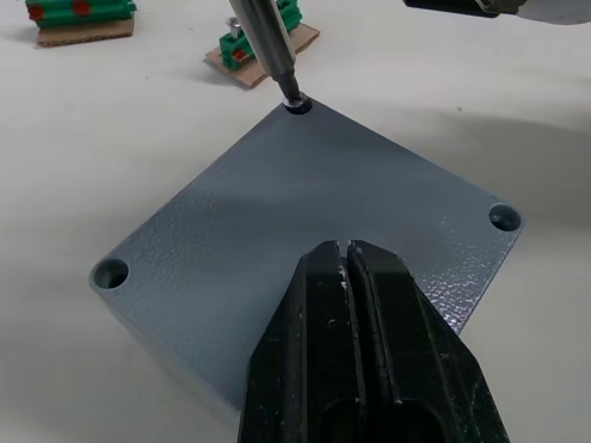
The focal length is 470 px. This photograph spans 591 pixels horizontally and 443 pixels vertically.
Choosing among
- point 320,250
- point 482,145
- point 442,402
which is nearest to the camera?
point 442,402

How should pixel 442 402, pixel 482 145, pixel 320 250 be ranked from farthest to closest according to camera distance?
pixel 482 145, pixel 320 250, pixel 442 402

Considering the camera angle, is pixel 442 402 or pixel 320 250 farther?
pixel 320 250

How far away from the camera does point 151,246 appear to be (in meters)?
0.11

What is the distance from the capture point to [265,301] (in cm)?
10.1

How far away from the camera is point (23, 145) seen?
19.3 centimetres

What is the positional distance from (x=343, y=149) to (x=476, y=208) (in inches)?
1.47

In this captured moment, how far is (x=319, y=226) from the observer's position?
112mm

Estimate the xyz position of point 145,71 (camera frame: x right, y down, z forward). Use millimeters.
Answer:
(-70, -70, 218)

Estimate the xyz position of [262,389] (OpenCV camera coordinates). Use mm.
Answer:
(-4, 22, 63)

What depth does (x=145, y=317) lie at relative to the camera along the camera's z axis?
0.10m

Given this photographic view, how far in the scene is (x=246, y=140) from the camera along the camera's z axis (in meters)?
0.13

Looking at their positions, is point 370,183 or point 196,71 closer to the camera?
point 370,183

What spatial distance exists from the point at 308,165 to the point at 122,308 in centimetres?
5.7

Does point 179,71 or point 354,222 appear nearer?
point 354,222

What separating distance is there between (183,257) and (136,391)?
0.193 ft

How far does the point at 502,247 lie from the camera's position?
11.1 centimetres

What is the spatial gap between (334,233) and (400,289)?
3.9 cm

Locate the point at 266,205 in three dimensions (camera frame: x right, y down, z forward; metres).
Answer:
(-0.007, -0.004, 0.115)

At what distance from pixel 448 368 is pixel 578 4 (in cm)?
9.7

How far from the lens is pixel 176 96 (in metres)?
0.21

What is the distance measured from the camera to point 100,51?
0.736ft
